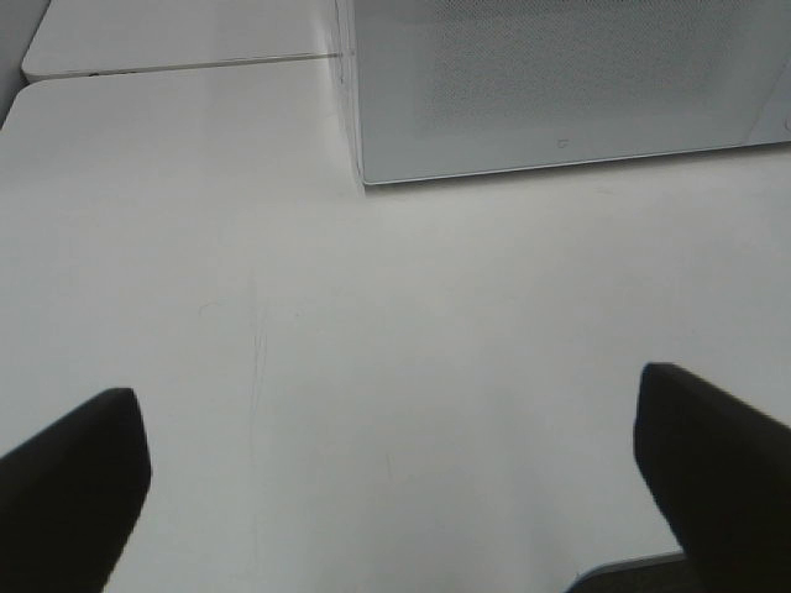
how much to move the arm left or right and up or down so it lines up with the microwave at column 457, row 87
Roughly is fine.
54 mm to the right, 38 mm up.
Would the gripper still be short of the microwave at column 457, row 87 after advancing 200 mm in the direction it points?
Yes.
